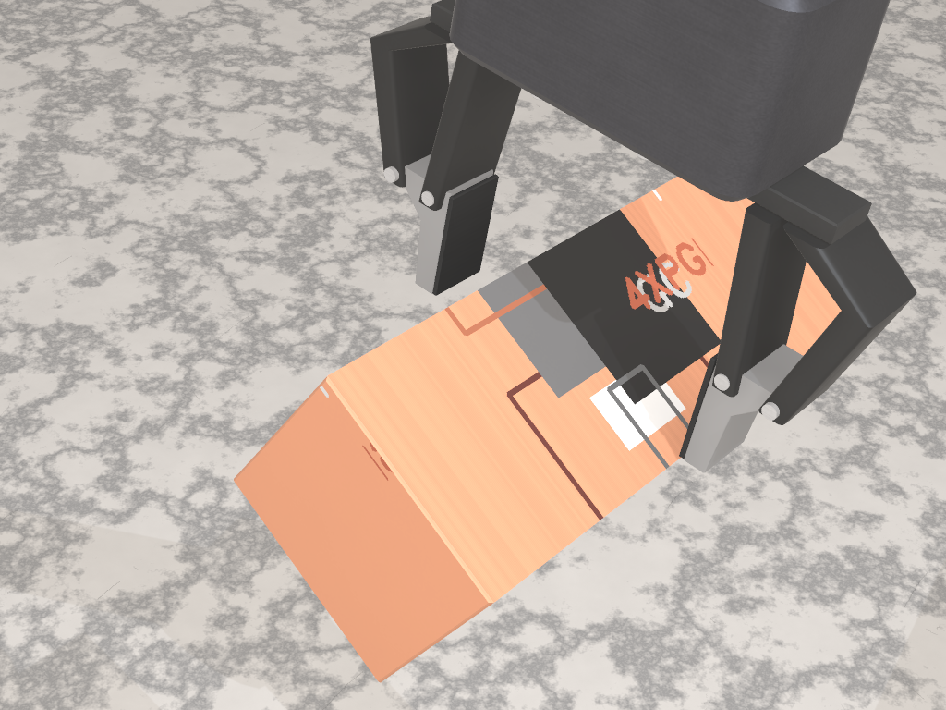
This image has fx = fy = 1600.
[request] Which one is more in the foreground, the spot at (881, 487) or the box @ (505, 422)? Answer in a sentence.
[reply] The box @ (505, 422) is closer.
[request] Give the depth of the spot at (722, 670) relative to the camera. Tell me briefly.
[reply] Estimated at 1.43 meters.
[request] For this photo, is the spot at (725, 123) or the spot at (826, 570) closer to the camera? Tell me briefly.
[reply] Going with the spot at (725, 123).
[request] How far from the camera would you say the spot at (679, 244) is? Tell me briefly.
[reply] Depth: 0.49 meters.
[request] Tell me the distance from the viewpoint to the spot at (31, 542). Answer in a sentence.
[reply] I'd say 1.52 meters.
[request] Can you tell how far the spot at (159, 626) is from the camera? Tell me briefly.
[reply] Roughly 1.44 meters.
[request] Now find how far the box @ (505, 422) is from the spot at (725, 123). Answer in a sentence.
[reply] They're about 0.10 meters apart.
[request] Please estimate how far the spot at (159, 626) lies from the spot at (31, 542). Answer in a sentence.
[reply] It comes to 0.17 meters.
